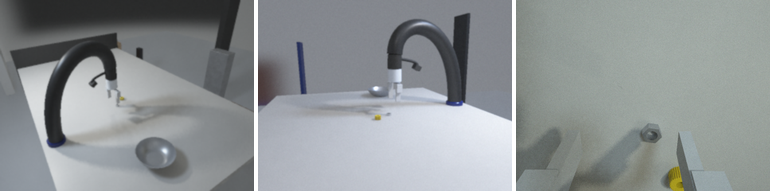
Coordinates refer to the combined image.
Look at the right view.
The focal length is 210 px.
> Let me know the depth of the nut at pixel column 651, row 137. Measure in centimetres.
~24.2cm.
> what is distance of the gear at pixel column 675, row 179 to the camera
Measure in centimetres.
~25.3cm.
> Work out how far pixel column 745, row 71 is from the camera's viewpoint. Measure in centimetres.
~21.2cm.
> For this image, determine the depth of pixel column 758, row 44. Measure in centimetres.
~20.1cm.
> How far apart, point to point, are the gear at pixel column 675, row 179 and pixel column 758, row 44, in centimetres?
~17.1cm.
> Which is further off, pixel column 722, row 24 or pixel column 707, row 160?
Pixel column 707, row 160.
> So is pixel column 737, row 55 further from the camera than 9cm, would you say? Yes or no?
Yes.
